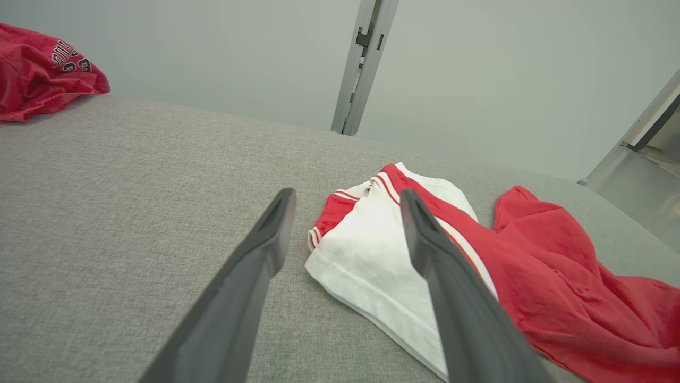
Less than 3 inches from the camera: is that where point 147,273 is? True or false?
false
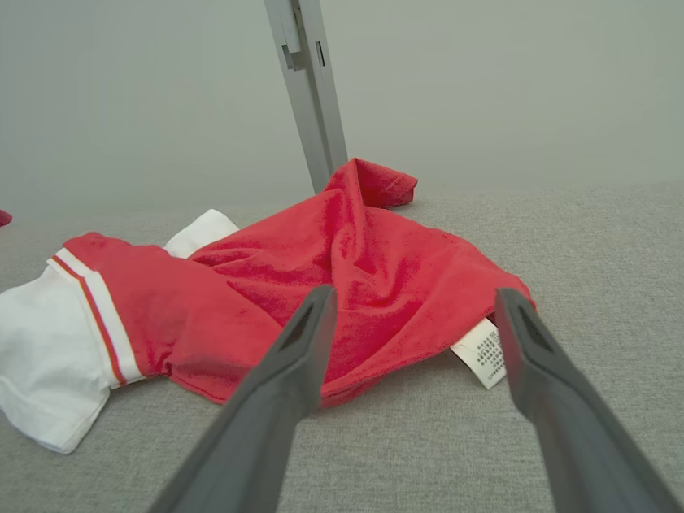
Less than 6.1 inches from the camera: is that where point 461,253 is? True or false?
false
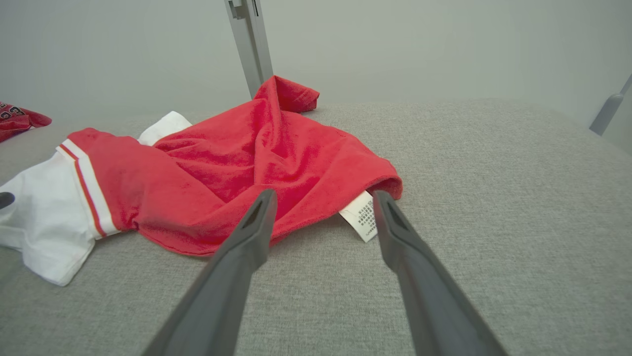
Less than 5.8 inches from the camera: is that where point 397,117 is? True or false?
false
